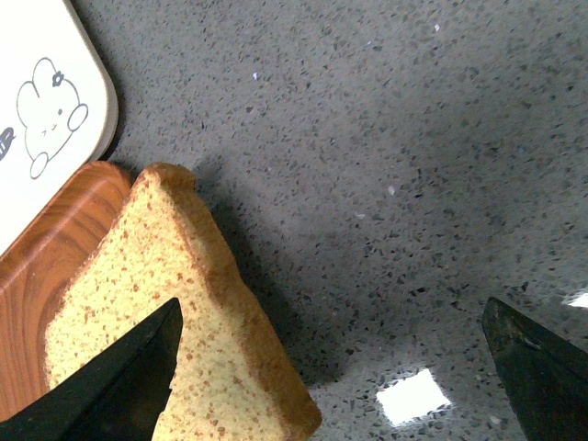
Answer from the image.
(1) In this picture, how far from the camera is the spot at pixel (353, 421)?
Solution: about 5.5 inches
(2) In this picture, how far from the camera is the spot at pixel (45, 150)?
Solution: about 9.4 inches
(3) In this picture, how far from the camera is the spot at pixel (10, 198)?
Solution: about 9.9 inches
(4) In this picture, how far from the camera is the spot at pixel (451, 21)?
Solution: about 5.3 inches
(5) In this picture, how far from the camera is the spot at pixel (477, 271)?
Solution: about 5.0 inches
(6) In this picture, how far from the camera is the spot at pixel (141, 277)?
Solution: about 5.8 inches
(7) Could you work out the distance between the spot at pixel (141, 277) and the spot at pixel (257, 222)?
Solution: about 2.1 inches
(8) Say the depth of the spot at pixel (257, 222).
Solution: about 6.5 inches
